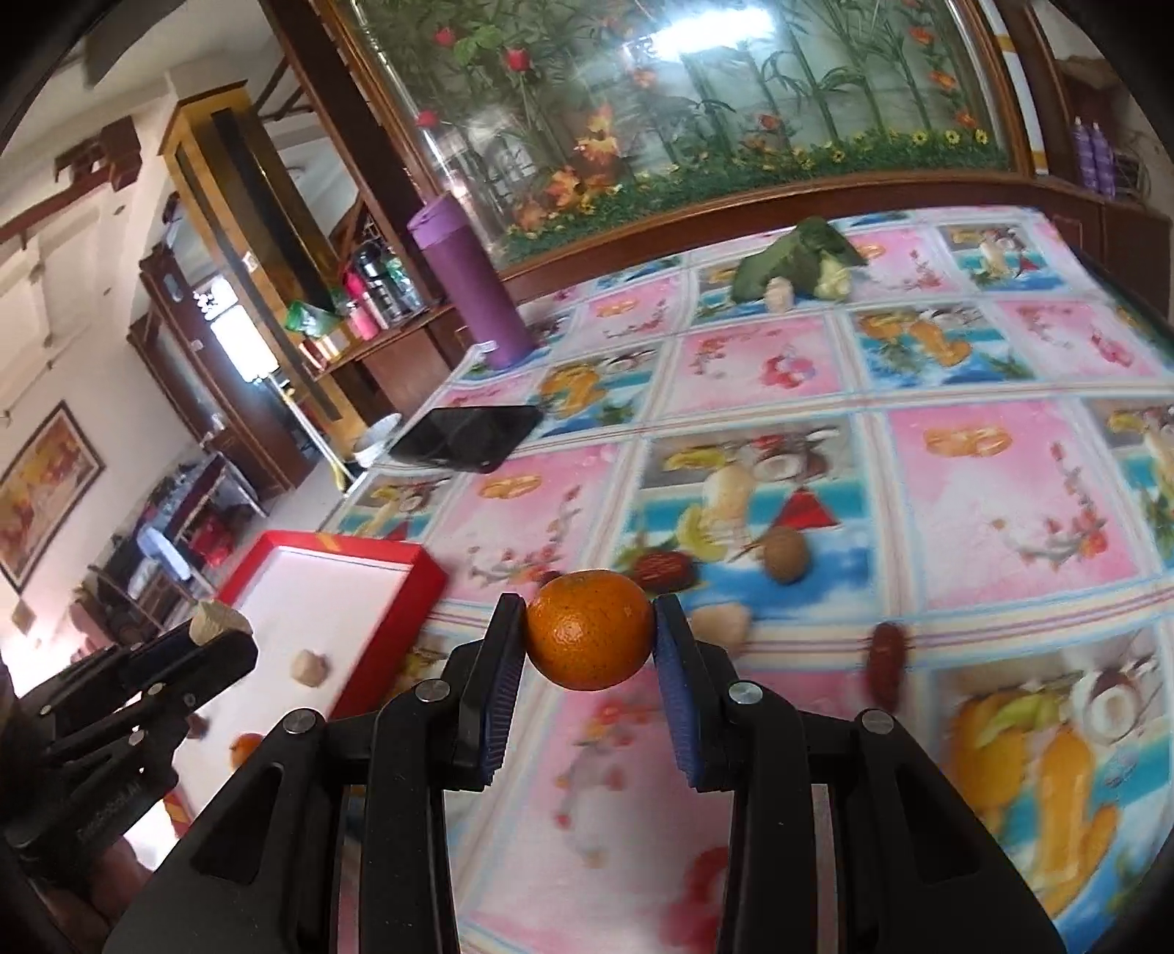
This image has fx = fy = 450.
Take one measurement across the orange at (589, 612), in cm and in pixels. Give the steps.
True size ≈ 3.1 cm
Endpoints: (589, 570), (591, 690)
Size in pixels = √((591 − 589)² + (690 − 570)²) = 120 px
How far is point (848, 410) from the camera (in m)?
0.223
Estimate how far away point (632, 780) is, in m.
0.135
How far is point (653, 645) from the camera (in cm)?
11.1
